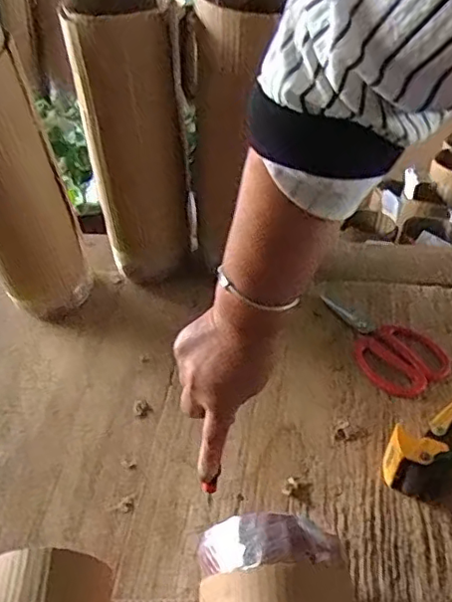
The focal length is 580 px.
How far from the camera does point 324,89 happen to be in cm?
35.5

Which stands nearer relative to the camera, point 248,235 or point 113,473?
point 248,235

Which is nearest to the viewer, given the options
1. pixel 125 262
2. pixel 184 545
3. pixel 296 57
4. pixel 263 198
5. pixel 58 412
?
pixel 296 57

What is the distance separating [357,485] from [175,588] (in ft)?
0.69

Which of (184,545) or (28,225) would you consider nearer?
(184,545)

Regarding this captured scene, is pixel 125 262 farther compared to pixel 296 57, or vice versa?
pixel 125 262

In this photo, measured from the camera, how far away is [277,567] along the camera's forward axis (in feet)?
1.33

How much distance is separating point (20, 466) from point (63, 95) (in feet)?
4.09

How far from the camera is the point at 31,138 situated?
634 mm

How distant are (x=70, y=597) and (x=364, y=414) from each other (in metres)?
0.37

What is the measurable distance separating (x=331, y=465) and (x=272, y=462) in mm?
61

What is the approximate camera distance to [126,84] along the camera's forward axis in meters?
0.62

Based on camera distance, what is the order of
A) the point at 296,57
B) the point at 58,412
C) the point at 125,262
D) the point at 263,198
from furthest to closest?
the point at 125,262, the point at 58,412, the point at 263,198, the point at 296,57

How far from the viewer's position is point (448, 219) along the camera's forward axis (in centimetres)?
123.3

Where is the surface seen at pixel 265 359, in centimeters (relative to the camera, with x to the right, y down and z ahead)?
(3.3, 5.1, 49.5)

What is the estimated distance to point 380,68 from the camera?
1.069 feet

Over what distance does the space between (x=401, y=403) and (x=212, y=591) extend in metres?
0.33

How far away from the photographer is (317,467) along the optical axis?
23.55 inches

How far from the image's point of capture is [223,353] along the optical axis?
1.568 ft

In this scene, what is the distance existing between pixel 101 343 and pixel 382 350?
13.77 inches

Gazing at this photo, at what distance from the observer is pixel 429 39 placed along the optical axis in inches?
11.45

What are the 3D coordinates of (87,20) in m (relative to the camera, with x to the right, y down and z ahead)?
(-0.133, -0.264, 0.582)

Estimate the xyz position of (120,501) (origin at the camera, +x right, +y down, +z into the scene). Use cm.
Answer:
(-10.7, 20.4, 57.4)
